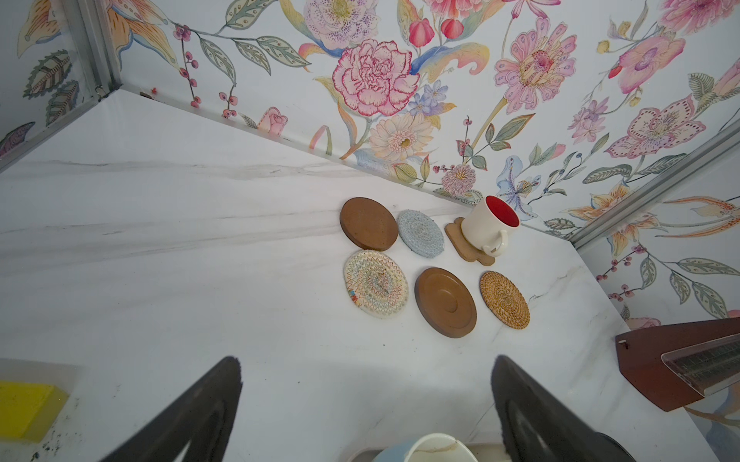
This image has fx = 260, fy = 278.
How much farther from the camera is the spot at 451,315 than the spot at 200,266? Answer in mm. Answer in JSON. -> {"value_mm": 92}
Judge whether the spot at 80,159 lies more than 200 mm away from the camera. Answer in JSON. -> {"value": true}
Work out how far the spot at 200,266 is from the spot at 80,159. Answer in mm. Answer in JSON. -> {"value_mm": 208}
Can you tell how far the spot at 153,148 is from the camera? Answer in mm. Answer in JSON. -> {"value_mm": 381}
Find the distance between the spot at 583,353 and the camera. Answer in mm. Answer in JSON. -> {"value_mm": 483}
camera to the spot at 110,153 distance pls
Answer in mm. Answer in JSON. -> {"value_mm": 349}
